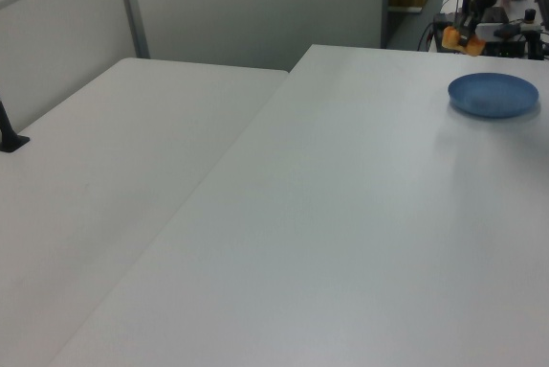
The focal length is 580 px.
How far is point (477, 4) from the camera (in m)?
1.342
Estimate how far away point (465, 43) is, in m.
1.459
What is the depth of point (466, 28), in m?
1.370
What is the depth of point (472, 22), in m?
1.389
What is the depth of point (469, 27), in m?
1.367
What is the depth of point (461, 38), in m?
1.447
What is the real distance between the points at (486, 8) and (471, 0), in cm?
4.0
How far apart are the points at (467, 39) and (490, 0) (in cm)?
13.0
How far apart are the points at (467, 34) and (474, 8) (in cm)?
6.4
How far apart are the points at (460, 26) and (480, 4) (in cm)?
6.4
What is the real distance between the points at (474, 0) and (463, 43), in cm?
13.4
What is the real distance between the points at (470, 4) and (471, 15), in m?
0.028
